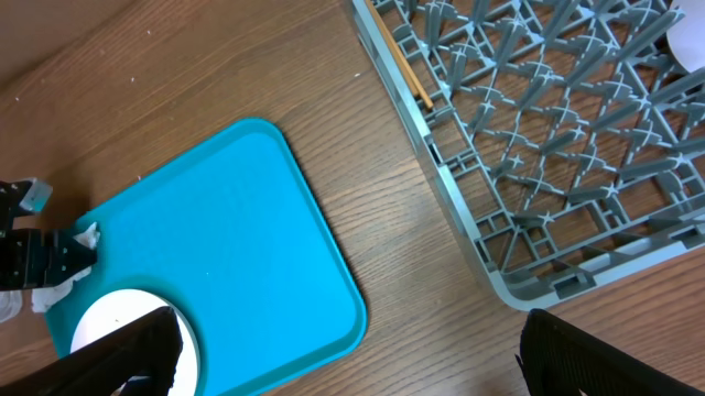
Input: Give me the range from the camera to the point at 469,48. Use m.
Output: 0.373 metres
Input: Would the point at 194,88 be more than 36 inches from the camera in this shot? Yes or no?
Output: no
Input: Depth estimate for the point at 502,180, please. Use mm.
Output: 379 millimetres
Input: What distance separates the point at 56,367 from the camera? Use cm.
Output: 6.2 centimetres
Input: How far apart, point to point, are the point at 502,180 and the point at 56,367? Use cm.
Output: 38.6 centimetres
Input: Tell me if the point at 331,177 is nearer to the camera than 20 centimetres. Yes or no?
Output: no
